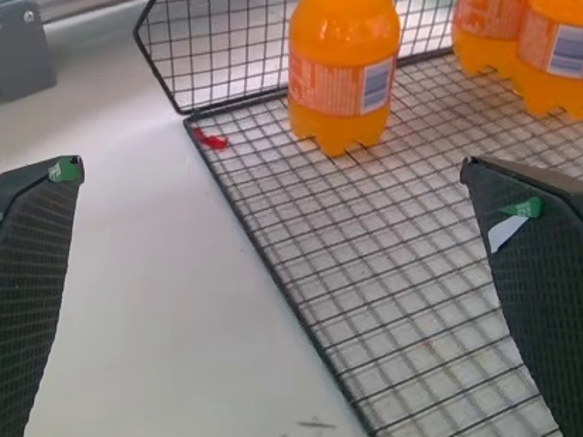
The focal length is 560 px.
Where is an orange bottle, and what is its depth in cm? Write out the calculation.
Pixel: (345, 16)
Endpoints: (297, 4), (397, 11)
Apparent size = sqrt((397 - 297)^2 + (11 - 4)^2) = 100 px
True size ≈ 5.4 cm
Depth = focal length * true size / apparent size = 560 * 5.4 / 100 = 30.2 cm
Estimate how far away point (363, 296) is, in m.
0.26
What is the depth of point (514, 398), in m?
0.22
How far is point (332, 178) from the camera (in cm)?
32.5
